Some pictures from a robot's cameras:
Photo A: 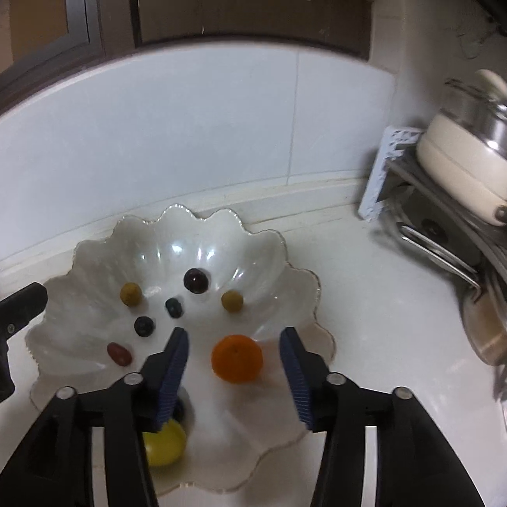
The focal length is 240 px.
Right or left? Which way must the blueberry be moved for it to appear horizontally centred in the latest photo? right
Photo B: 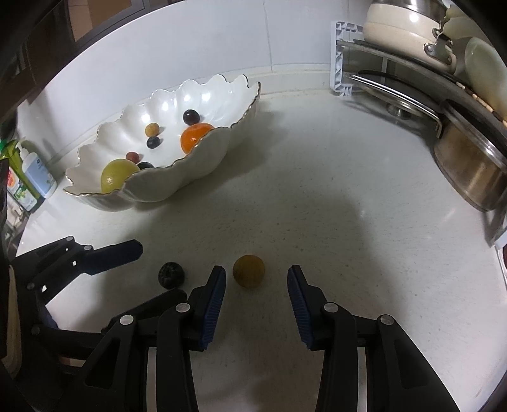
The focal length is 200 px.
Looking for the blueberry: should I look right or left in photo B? left
